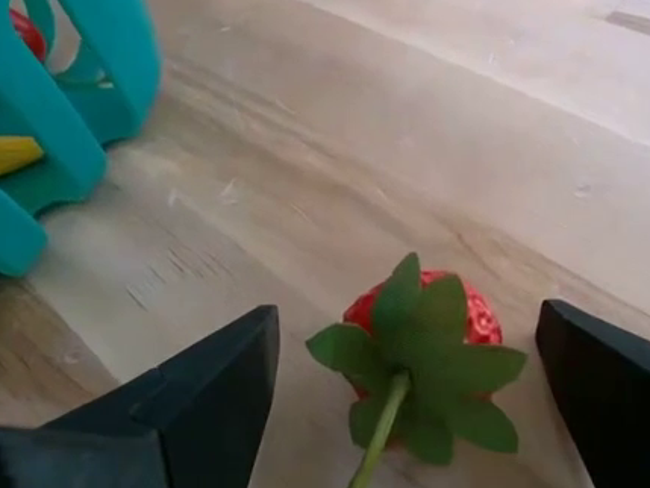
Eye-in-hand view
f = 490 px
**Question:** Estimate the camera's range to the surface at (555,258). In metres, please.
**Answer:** 0.116

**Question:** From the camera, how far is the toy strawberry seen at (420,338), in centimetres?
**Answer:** 7.9

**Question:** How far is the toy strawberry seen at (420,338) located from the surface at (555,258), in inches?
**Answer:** 2.2

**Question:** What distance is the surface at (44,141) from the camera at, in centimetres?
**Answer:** 12.5

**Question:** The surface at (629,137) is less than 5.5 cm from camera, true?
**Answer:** no

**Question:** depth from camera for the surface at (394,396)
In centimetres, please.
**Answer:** 7.9

